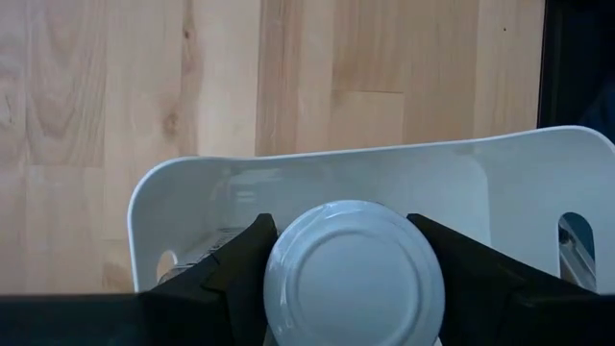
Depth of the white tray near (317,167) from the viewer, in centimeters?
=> about 19.7 cm
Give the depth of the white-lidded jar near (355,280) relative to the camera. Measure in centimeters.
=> about 7.3 cm
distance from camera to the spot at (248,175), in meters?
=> about 0.192 m
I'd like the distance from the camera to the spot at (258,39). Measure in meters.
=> about 0.190 m
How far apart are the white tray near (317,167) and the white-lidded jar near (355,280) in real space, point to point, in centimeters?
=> about 12.7 cm
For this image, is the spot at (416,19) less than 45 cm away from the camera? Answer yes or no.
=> yes
